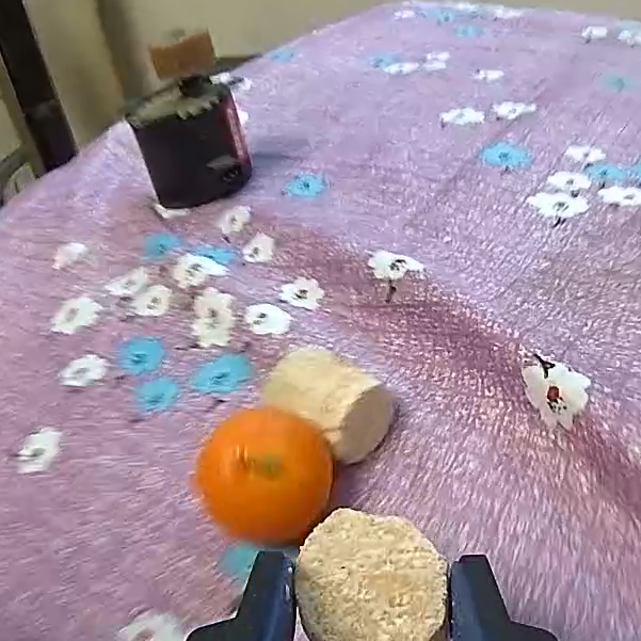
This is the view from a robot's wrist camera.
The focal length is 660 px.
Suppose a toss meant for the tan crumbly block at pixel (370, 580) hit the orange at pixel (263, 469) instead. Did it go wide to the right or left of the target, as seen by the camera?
left

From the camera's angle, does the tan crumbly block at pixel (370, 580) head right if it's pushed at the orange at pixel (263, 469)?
no

